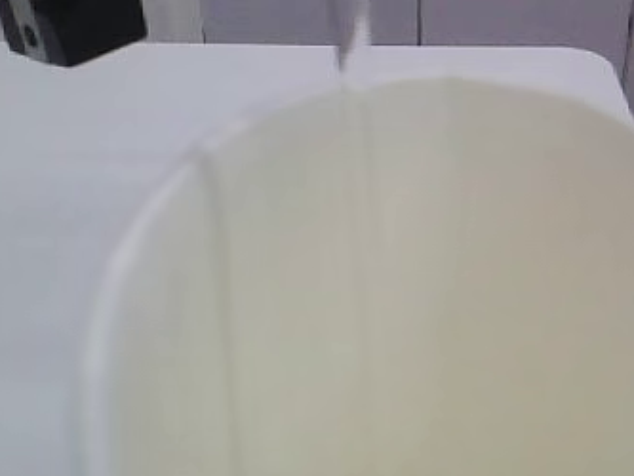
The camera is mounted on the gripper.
> Need to know how much deeper the surface at column 541, row 79 is than the surface at column 10, row 448.
A) 13.8 cm B) 36.3 cm C) 22.4 cm D) 58.9 cm
C
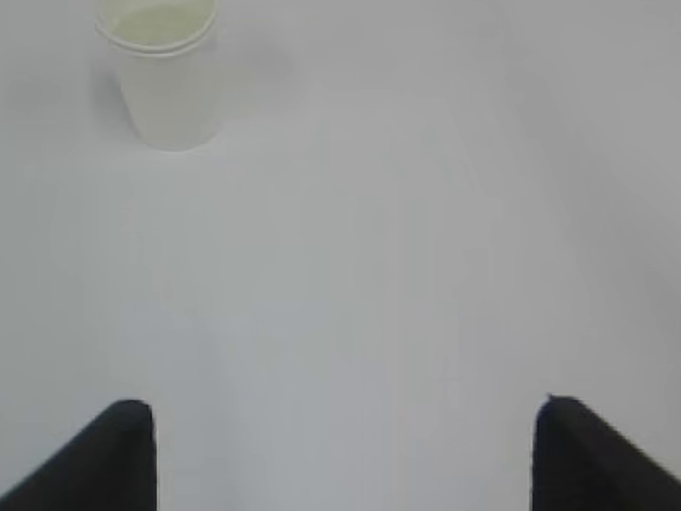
> Need to know how much deeper the surface at column 106, row 129 is than the surface at column 15, row 283.
A) 10.5 cm B) 7.4 cm
B
